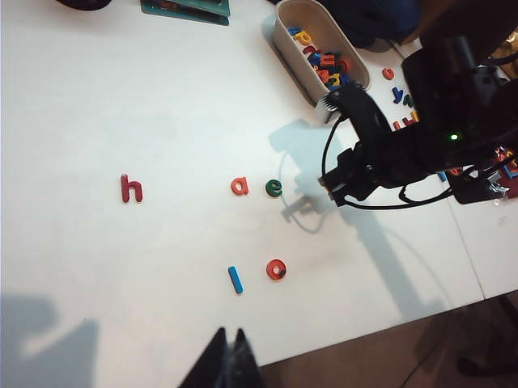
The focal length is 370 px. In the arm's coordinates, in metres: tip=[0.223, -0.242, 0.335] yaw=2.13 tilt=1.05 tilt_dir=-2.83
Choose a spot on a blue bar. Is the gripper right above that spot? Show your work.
Blue bar: at (232, 271)
Spot straight below the gripper: (122, 374)
Error right in the picture ≈ 0.098 m
Error up in the picture ≈ 0.110 m
Picture right, in the arm's axes = (cos(yaw), sin(yaw)) = (cos(2.13), sin(2.13)) = (-0.531, 0.848)
Picture up, in the arm's axes = (-sin(yaw), cos(yaw)) = (-0.848, -0.531)
Move = error right × picture right + error up × picture up = 0.098 × (-0.531, 0.848) + 0.110 × (-0.848, -0.531) = (-0.145, 0.025) m
Goal = tip + move = (0.223, -0.242) + (-0.145, 0.025) = (0.078, -0.217) m
Distance to move = √((-0.145)² + 0.025²) = 0.147 m
Lined up (within 0.02 m)? 0.147 ≥ 0.02, so no
